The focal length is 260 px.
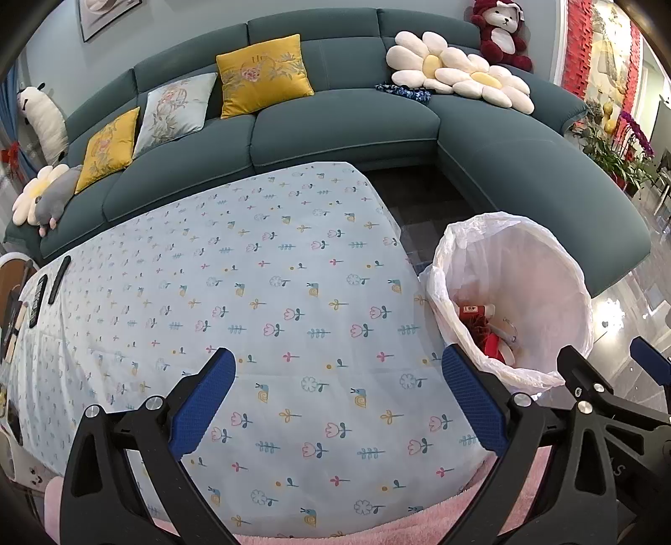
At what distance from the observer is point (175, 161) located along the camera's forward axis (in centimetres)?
76.1

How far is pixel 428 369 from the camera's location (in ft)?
0.77

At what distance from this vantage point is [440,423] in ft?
0.66

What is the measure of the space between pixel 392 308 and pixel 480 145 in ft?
2.22

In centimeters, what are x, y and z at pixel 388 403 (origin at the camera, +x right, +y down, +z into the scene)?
(5.0, 12.6, 22.1)

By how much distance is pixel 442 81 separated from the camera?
0.95 metres

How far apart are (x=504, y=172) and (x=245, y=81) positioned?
108.4 centimetres

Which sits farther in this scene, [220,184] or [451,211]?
[451,211]

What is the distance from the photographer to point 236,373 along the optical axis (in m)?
0.25

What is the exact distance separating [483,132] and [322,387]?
0.87m

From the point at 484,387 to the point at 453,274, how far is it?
327 millimetres

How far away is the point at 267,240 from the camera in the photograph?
1.205ft

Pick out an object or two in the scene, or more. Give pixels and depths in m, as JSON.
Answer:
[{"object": "curved teal fabric sofa", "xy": [335, 134], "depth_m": 0.782}]

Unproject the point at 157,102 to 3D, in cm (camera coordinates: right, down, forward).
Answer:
(-87.1, -82.2, 81.6)

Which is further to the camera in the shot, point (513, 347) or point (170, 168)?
point (170, 168)

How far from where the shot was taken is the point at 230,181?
80.6cm

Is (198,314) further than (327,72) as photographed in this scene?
No

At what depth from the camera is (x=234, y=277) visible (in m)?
0.33
